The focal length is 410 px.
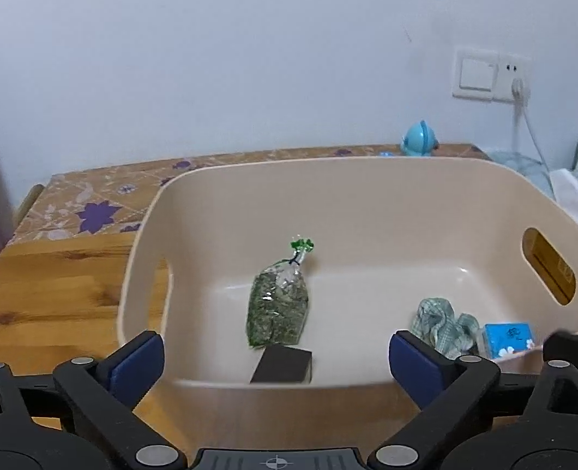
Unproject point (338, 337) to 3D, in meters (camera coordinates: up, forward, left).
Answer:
(-0.082, 0.322, -0.040)

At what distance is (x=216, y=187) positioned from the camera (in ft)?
1.047

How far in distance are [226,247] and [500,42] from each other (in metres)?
0.596

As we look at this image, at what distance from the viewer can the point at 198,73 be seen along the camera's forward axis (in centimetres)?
55.7

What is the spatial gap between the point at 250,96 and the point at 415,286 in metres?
0.382

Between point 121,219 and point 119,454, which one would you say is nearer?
point 119,454

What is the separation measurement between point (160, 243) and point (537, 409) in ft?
0.817

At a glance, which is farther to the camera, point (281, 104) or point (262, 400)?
point (281, 104)

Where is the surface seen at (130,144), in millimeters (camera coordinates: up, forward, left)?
(143, 598, 249)

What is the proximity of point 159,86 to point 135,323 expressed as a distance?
0.463m

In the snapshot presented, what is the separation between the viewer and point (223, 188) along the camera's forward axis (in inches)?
12.65

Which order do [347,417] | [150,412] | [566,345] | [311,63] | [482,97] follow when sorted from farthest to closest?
[482,97] → [311,63] → [150,412] → [347,417] → [566,345]

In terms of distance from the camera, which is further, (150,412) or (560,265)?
(560,265)

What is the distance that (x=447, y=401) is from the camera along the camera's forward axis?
7.8 centimetres

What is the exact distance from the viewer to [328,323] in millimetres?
334

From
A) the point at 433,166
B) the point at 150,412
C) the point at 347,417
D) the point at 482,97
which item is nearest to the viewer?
the point at 347,417

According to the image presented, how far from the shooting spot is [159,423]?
0.254 meters

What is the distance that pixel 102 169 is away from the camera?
1.966 ft

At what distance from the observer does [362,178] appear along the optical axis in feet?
1.090

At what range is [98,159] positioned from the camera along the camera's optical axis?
0.601 meters

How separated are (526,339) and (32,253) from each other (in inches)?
20.14

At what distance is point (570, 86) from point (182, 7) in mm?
735

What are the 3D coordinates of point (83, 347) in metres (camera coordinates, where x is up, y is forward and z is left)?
(-0.096, 0.309, 0.176)
